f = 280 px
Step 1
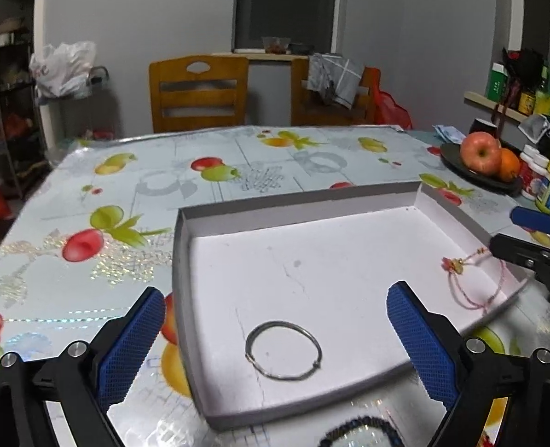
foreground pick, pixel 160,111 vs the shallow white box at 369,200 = The shallow white box at 369,200.
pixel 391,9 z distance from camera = 110 cm.
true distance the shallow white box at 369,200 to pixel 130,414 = 31 cm.
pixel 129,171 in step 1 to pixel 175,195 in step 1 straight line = 12 cm.
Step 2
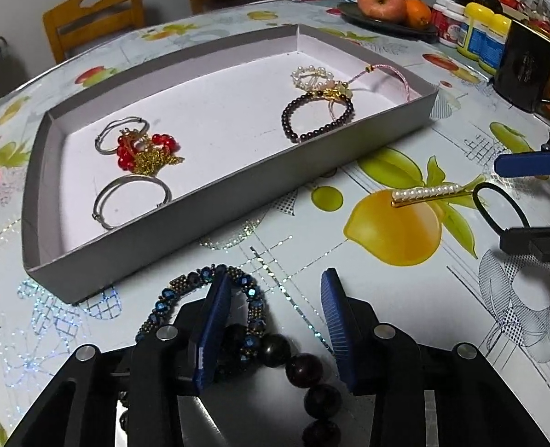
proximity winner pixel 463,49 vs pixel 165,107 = Pixel 165,107.
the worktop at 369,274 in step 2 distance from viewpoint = 13 cm.
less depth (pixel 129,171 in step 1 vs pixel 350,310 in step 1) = Pixel 350,310 in step 1.
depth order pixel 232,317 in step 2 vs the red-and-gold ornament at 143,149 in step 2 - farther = The red-and-gold ornament at 143,149 in step 2.
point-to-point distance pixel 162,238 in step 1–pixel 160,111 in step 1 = 98 cm.
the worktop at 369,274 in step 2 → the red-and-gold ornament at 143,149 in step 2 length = 17 cm.
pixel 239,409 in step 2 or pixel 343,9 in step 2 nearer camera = Pixel 239,409 in step 2.
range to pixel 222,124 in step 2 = 21 cm.
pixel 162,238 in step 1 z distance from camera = 27 cm.
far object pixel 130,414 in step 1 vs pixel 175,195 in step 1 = Pixel 175,195 in step 1.
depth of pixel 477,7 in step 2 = 29 cm.
